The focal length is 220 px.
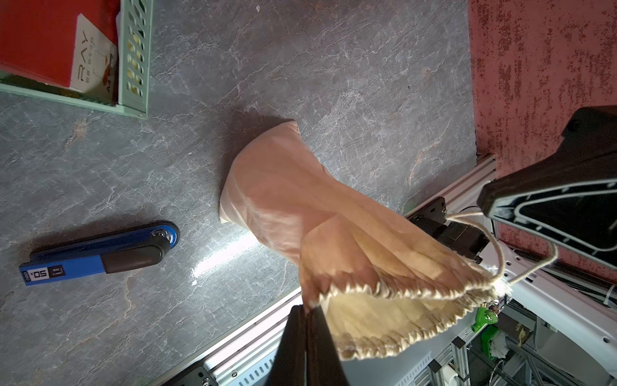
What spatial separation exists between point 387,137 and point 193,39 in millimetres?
365

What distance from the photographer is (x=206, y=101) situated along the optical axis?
308mm

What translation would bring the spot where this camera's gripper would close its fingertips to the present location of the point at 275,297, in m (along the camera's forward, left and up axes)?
(0.322, 0.059, -0.139)

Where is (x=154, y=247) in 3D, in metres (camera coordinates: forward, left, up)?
(0.266, 0.187, -0.064)

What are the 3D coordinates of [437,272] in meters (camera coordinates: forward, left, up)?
(0.117, -0.071, -0.041)

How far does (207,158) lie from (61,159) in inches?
6.32

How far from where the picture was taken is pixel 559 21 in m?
0.41

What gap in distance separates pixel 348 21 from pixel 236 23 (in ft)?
0.61

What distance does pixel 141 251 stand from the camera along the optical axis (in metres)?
0.26

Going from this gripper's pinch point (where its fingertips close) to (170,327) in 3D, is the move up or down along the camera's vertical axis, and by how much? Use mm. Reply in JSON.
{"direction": "down", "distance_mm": 156}

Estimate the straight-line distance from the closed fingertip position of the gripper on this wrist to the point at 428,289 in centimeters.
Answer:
6.3

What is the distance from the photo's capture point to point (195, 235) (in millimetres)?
337

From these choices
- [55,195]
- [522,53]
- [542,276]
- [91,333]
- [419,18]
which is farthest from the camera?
[522,53]

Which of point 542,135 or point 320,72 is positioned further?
point 542,135

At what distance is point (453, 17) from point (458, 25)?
2.3 centimetres

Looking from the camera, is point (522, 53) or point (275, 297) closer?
point (275, 297)

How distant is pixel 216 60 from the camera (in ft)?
0.99

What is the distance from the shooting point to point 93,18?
0.19m

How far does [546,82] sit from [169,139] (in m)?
0.73

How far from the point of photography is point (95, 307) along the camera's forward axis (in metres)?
0.30

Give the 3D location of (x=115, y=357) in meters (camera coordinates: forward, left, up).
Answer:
(0.327, 0.289, -0.234)

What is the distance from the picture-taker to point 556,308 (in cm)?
32.0

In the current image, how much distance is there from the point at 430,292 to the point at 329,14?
0.40 metres

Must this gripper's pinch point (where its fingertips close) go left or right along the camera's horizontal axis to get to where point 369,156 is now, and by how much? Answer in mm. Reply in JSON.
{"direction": "right", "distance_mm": 128}

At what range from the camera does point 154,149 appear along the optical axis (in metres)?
0.29

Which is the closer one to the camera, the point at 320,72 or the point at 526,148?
the point at 320,72

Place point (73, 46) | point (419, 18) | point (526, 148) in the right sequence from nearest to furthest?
point (73, 46), point (419, 18), point (526, 148)
